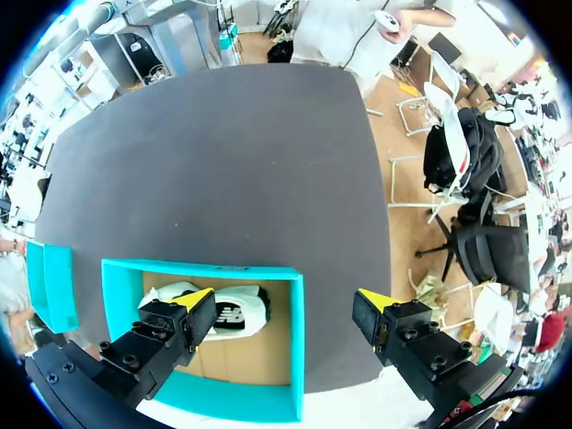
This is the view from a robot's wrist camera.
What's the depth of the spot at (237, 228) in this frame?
0.402 m.
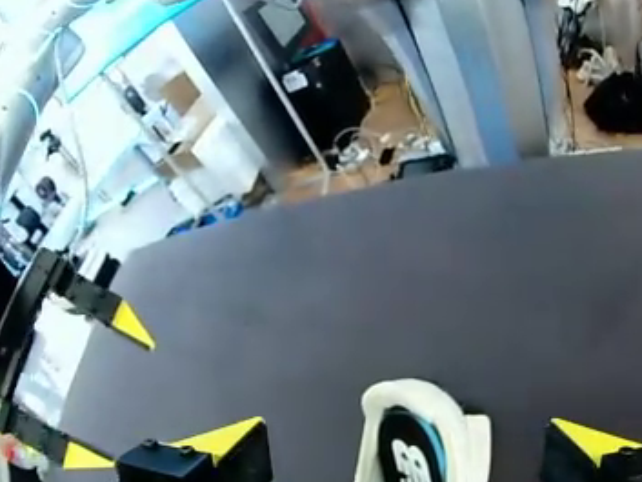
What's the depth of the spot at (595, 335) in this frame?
0.277 m.
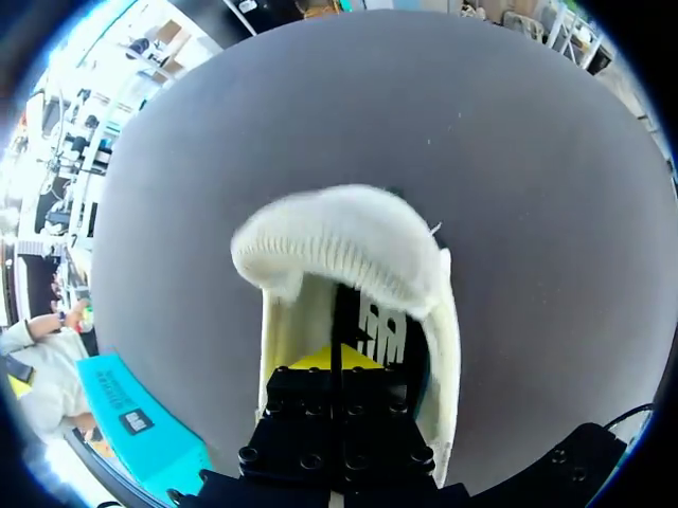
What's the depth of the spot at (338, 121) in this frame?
0.165 m.
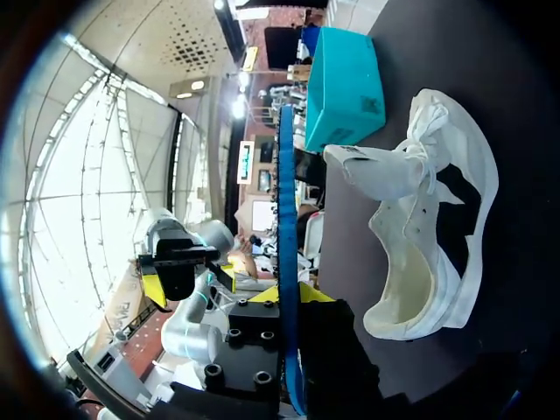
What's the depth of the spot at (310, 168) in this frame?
1.879 m.
